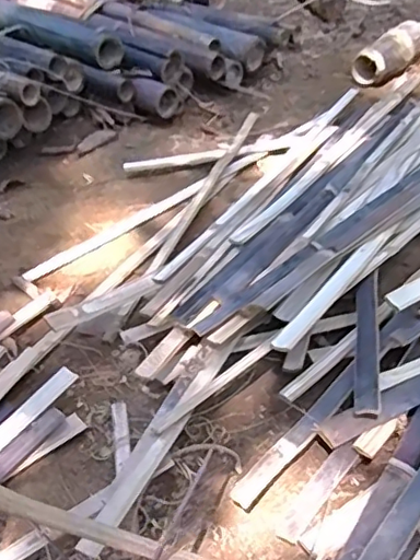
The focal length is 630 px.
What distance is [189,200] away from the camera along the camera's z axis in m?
1.38

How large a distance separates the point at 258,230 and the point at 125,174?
1.597ft

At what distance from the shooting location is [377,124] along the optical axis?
4.892 ft

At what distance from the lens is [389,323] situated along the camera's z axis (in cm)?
96.0

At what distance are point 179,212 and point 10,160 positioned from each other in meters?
0.51

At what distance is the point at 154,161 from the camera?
5.020 ft

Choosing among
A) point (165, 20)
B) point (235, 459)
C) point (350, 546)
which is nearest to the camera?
point (350, 546)

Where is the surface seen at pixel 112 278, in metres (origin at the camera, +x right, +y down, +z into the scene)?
(-0.189, -0.001, 1.219)

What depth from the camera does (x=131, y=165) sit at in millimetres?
1518

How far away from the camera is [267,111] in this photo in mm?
1709

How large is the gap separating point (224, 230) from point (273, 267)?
16.2 centimetres

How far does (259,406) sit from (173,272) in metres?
0.30

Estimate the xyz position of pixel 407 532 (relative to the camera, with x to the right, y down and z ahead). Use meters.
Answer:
(0.222, 0.282, 0.677)

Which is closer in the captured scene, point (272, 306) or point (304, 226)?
point (272, 306)

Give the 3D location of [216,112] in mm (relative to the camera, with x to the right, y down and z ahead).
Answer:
(15, -432, 1714)

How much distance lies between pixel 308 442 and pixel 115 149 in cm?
100.7

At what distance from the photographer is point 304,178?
4.273ft

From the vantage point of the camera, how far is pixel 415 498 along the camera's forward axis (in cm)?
71.2

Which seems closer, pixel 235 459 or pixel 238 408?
pixel 235 459

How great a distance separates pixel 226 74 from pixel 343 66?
38.2 centimetres

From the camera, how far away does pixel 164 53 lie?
1642mm

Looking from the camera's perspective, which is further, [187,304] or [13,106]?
[13,106]

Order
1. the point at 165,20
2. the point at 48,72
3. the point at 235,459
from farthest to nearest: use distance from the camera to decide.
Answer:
the point at 165,20, the point at 48,72, the point at 235,459
